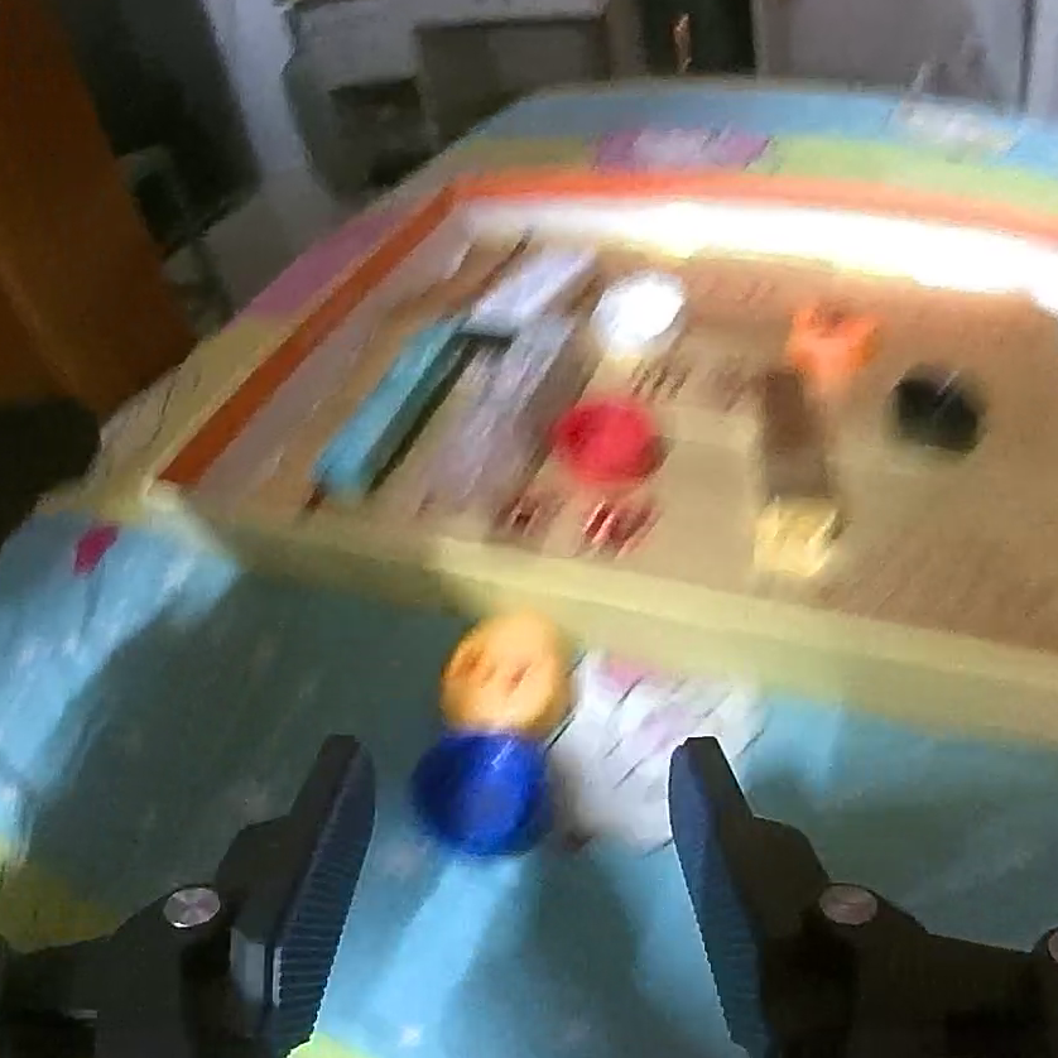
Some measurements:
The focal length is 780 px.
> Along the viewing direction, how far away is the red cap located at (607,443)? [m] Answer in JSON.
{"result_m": 0.233}
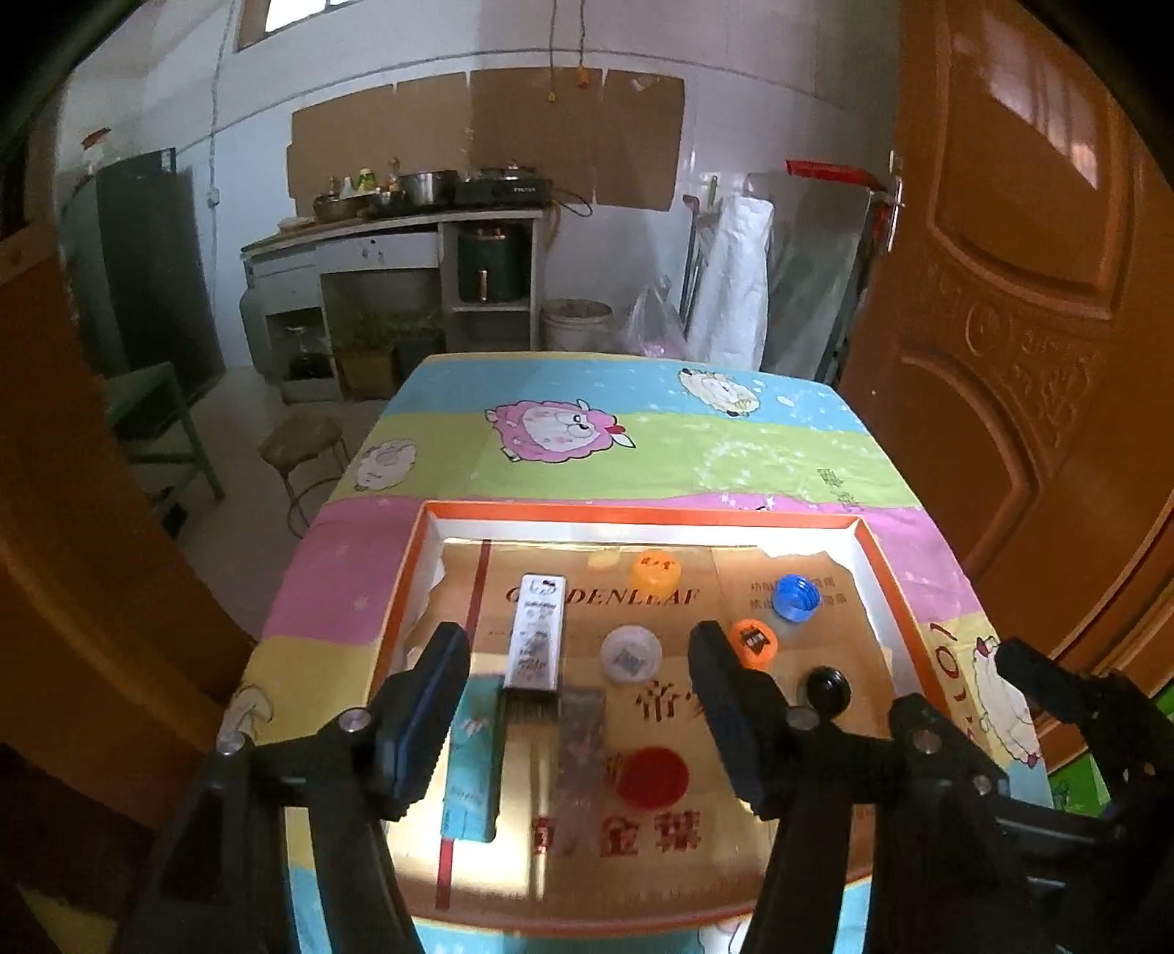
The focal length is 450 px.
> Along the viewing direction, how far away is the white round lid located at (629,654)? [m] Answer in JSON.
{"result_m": 0.213}
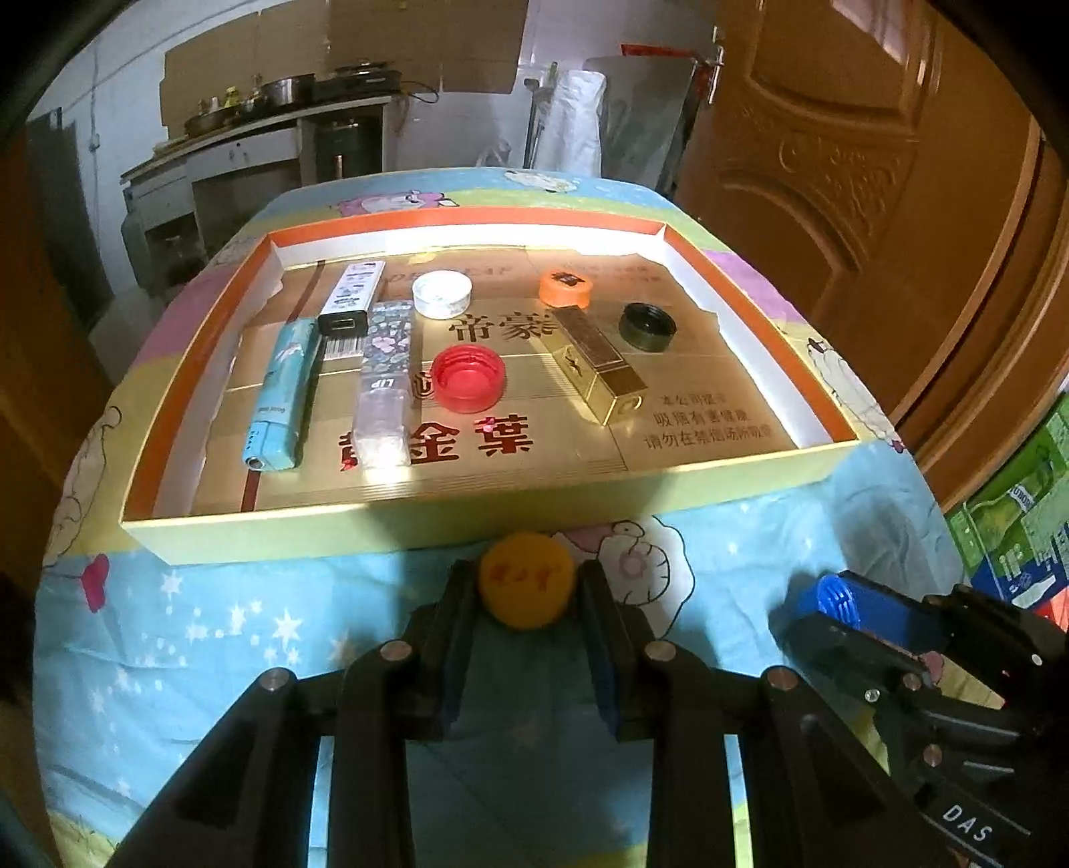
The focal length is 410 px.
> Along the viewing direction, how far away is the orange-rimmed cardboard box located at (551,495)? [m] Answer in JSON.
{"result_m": 0.115}
